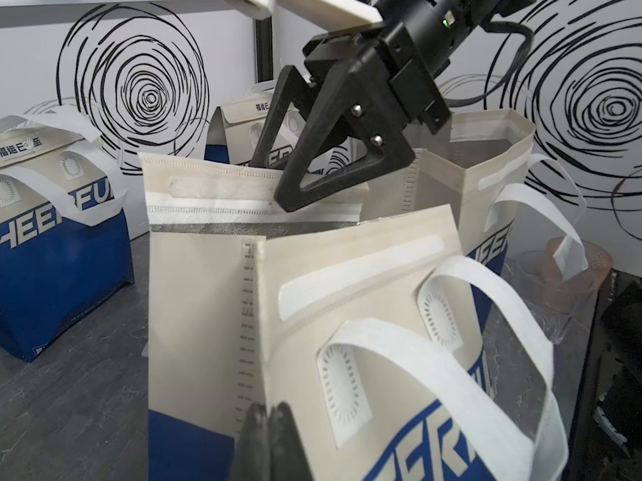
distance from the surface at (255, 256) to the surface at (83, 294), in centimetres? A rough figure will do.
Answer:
Roughly 50 cm.
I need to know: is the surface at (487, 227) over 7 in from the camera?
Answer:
Yep.
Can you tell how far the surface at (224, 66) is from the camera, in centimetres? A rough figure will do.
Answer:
Roughly 82 cm.
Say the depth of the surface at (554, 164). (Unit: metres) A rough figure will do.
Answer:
Roughly 0.65 m.
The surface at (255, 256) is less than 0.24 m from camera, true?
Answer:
Yep.
